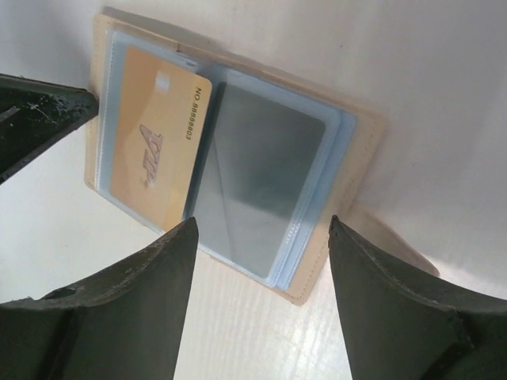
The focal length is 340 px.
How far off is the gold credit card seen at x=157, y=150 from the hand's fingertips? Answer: 71 mm.
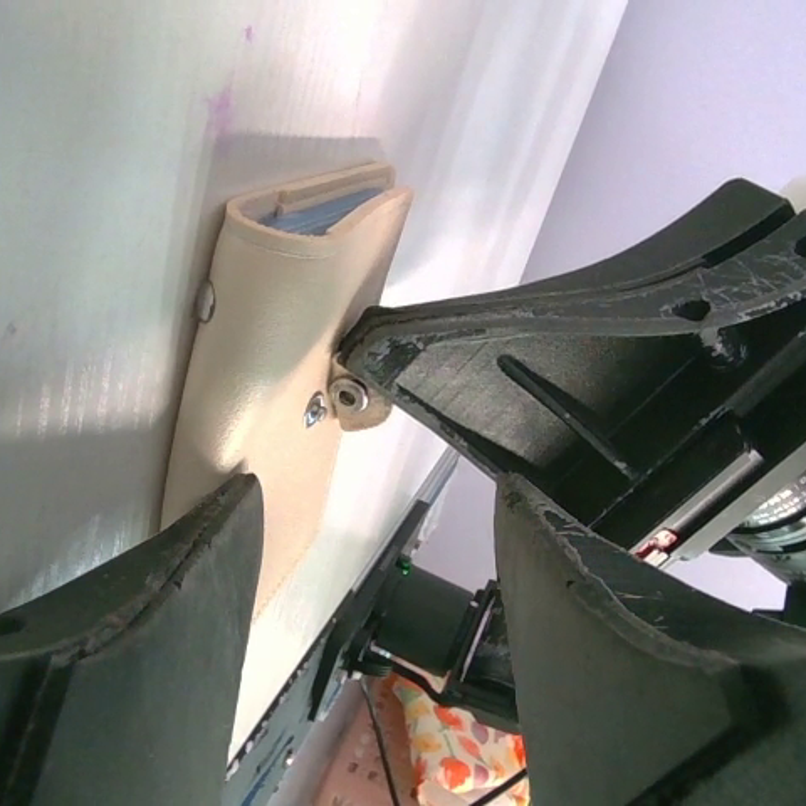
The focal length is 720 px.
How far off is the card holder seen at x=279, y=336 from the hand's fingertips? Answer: 39 mm.
